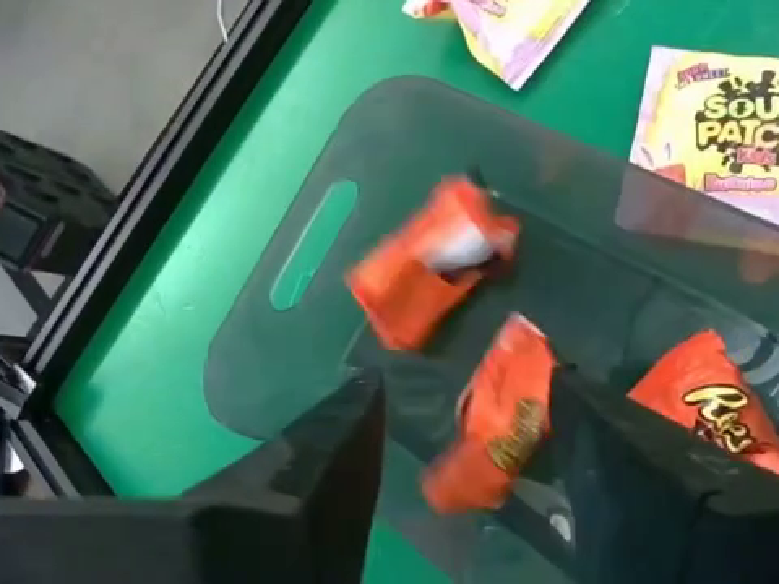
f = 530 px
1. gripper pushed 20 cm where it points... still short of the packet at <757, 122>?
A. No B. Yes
A
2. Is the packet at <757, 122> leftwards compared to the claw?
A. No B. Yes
A
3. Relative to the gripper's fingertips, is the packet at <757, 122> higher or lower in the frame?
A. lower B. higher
B
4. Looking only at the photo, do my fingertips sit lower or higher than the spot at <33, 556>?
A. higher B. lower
A
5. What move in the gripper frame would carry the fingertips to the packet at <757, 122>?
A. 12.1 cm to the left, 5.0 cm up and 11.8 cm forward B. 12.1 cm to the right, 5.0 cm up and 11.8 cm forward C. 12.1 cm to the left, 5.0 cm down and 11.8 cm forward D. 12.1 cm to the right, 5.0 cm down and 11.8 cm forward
B
